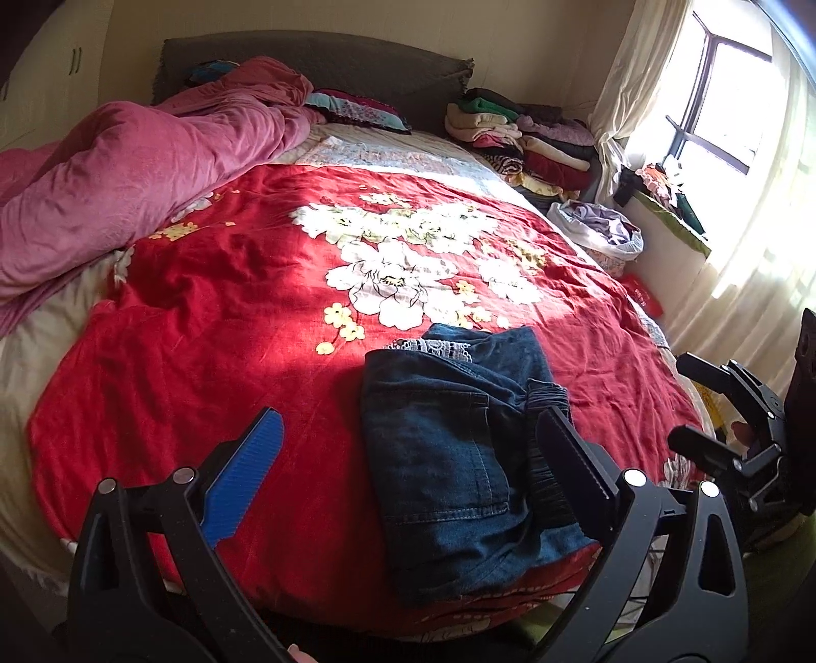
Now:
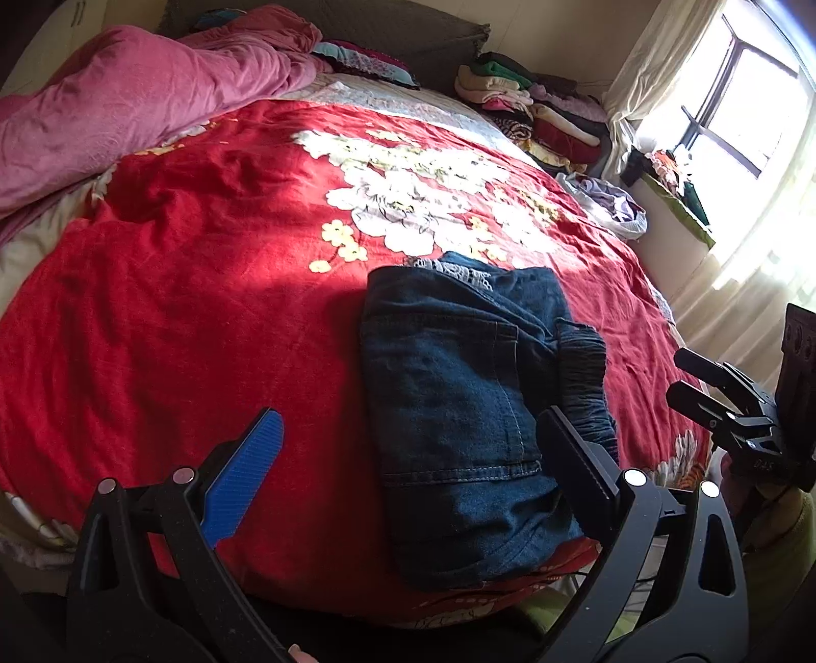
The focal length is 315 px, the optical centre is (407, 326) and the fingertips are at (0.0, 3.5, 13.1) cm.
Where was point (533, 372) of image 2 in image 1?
[503, 431]
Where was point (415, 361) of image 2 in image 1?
[404, 430]
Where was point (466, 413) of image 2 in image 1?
[444, 469]
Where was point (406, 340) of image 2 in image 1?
[396, 413]
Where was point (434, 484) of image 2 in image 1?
[420, 523]
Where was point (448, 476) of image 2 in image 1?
[429, 517]
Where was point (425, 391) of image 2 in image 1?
[411, 454]
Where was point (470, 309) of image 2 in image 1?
[449, 383]
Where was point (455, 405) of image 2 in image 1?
[435, 463]
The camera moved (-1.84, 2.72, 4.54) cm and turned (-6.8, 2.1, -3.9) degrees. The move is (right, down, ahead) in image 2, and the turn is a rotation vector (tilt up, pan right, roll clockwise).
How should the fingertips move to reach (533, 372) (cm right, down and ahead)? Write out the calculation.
In image 1: (503, 431)
Lens distortion: small
With the camera's turn undone = (503, 431) rotated by (6.8, -2.1, 3.9) degrees = (482, 396)
Disparity in x = 482 - 533 = -51 px
Pixels from centre = 482 - 407 = 75 px
Depth = (focal length * move right - pixels from centre * move ahead) / disparity = (315 * (-1.84) - 75 * 4.54) / (-51) = (-579.6 - 340.5) / (-51) = -920.1 / (-51) = 18.0 cm
Right of the camera: about 7.7 cm
Down from the camera: about 2.8 cm
Offset = (right, down, depth) - fingertips = (7.7, 2.8, 18.0) - (0.0, 3.5, 13.1) = (7.7, -0.7, 4.9) cm
Between the fingers? no
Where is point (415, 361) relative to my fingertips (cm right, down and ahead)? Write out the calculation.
In image 1: (404, 430)
Lens distortion: small
With the camera's turn undone = (404, 430) rotated by (6.8, -2.1, 3.9) degrees = (387, 389)
Disparity in x = 387 - 415 = -28 px
Pixels from centre = 387 - 407 = -20 px
Depth = (focal length * move right - pixels from centre * move ahead) / disparity = (315 * (-1.84) - (-20) * 4.54) / (-28) = (-579.6 - (-90.8)) / (-28) = -488.8 / (-28) = 17.5 cm
Right of the camera = (x - centre x) * depth / focal length = (415 - 407) * 17.5 / 315 = 0.4 cm
Down from the camera = (y - centre y) * depth / focal length = (361 - 326) * 17.5 / 315 = 1.9 cm
Offset = (right, down, depth) - fingertips = (0.4, 1.9, 17.5) - (0.0, 3.5, 13.1) = (0.4, -1.6, 4.4) cm
Between the fingers? no
